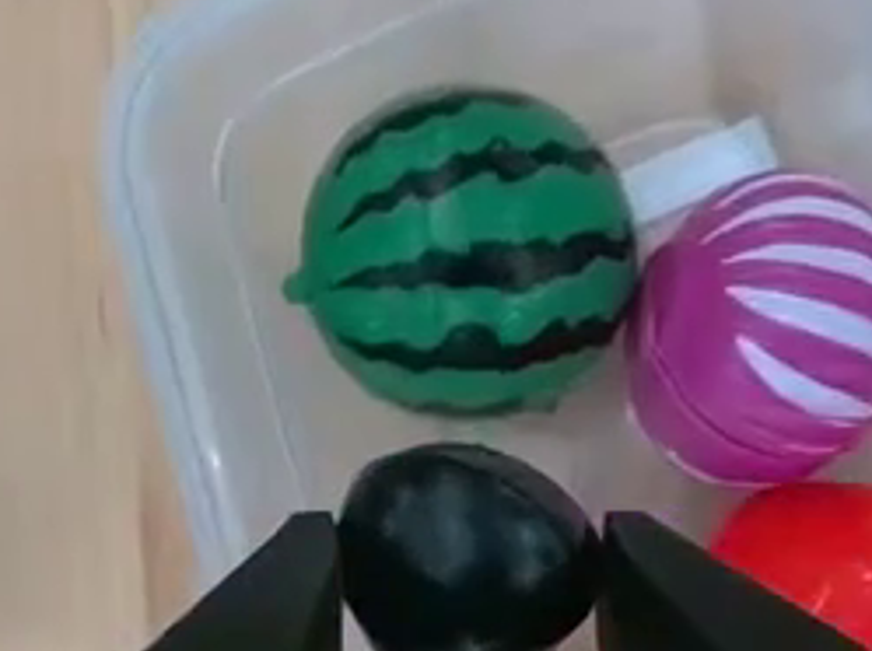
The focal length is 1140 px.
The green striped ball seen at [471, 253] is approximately 5.8cm in width.
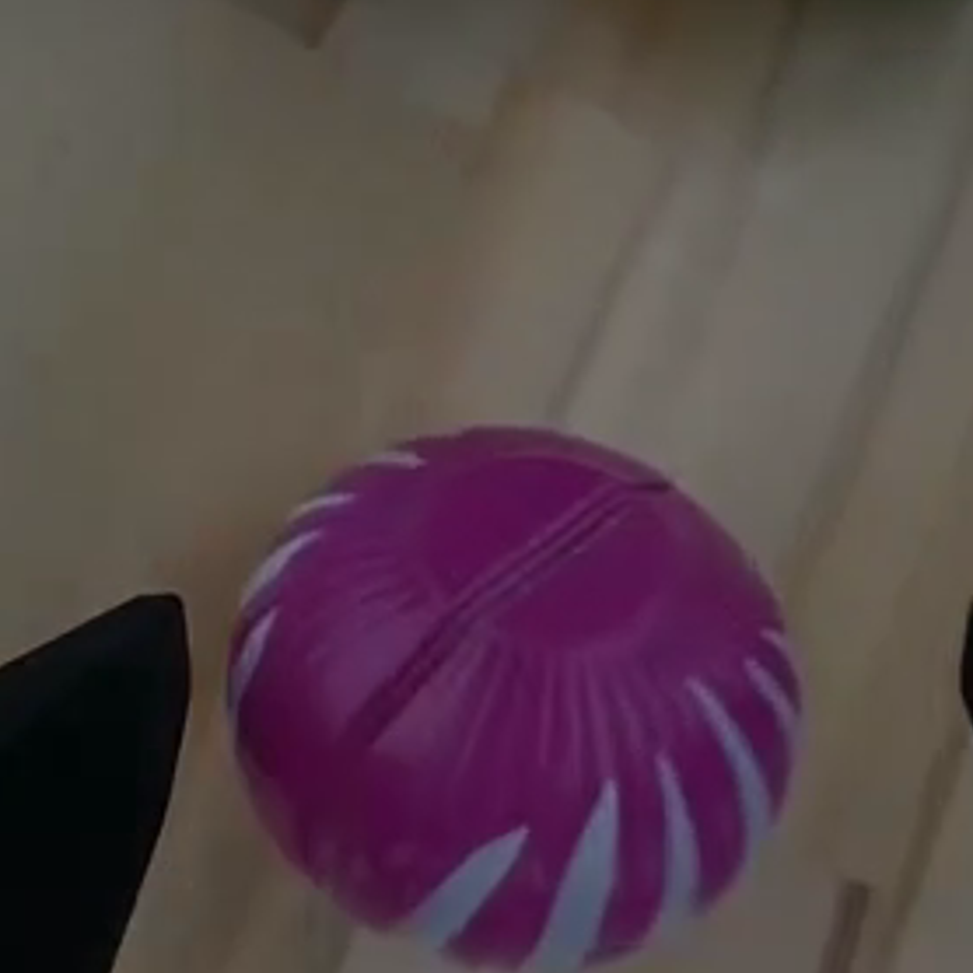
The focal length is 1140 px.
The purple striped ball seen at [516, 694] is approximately 5.3cm in width.
